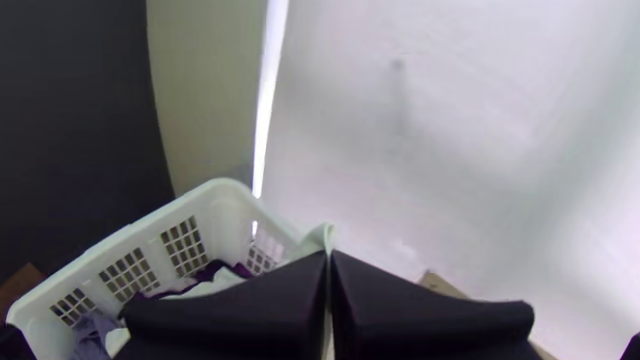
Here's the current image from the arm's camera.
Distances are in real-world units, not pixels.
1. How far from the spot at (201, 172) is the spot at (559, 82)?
about 0.94 meters
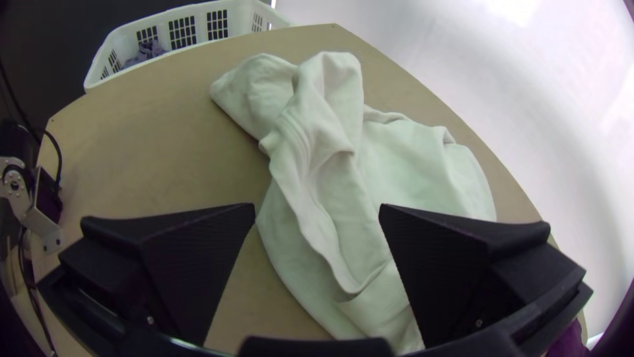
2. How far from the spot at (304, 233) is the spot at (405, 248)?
about 0.07 meters
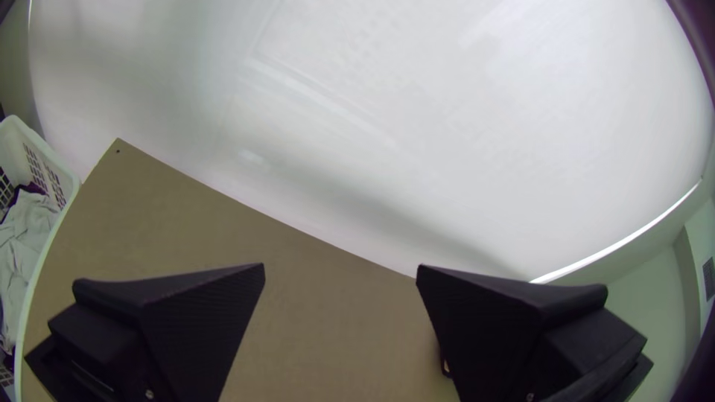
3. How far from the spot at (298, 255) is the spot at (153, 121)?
about 0.38 meters
